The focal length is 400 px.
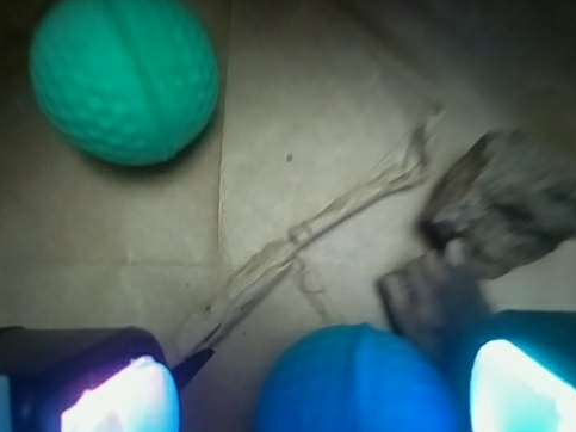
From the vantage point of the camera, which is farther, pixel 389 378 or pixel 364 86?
pixel 364 86

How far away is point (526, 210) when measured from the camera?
0.260ft

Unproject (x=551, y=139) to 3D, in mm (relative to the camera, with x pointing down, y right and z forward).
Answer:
(-21, 72, 101)

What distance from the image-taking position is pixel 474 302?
8.6 centimetres

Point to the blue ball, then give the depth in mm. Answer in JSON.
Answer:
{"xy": [357, 415], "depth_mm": 63}

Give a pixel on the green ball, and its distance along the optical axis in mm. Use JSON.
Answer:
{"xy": [124, 73], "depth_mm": 75}

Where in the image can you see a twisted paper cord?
(310, 232)

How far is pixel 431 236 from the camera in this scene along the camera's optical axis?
0.325 ft

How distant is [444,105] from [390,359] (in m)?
0.072

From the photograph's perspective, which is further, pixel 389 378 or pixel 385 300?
pixel 385 300

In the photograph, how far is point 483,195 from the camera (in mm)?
81

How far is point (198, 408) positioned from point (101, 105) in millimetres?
72

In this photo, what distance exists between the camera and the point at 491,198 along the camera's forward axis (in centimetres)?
8.0

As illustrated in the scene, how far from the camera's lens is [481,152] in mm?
87

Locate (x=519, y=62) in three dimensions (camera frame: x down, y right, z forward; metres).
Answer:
(-0.041, 0.062, 0.099)

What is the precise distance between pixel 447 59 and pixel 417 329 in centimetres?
7.4

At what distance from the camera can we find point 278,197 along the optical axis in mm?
104

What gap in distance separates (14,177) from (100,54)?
5.4cm

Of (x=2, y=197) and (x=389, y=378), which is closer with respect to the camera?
(x=389, y=378)

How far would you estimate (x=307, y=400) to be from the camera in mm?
68
